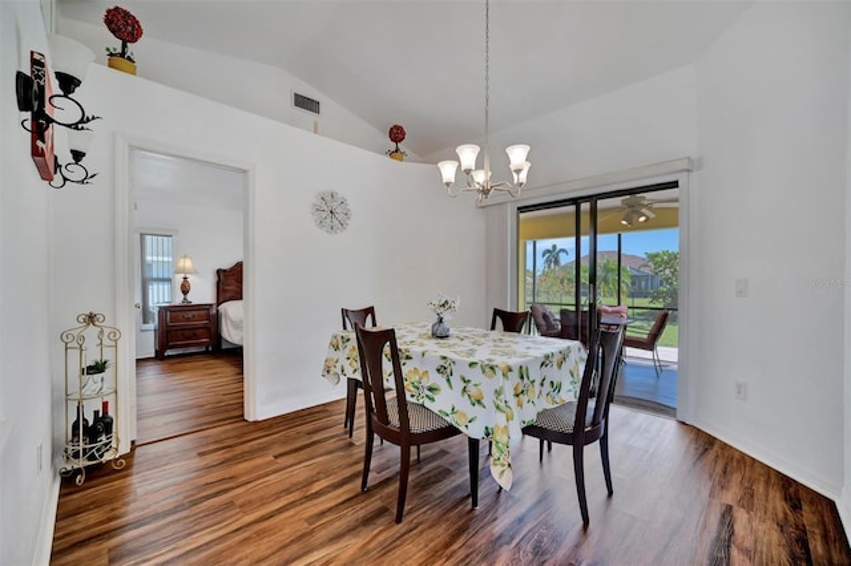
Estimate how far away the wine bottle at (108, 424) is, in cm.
245.9
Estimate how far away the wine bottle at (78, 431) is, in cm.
233.0
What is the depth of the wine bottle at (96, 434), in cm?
237.7
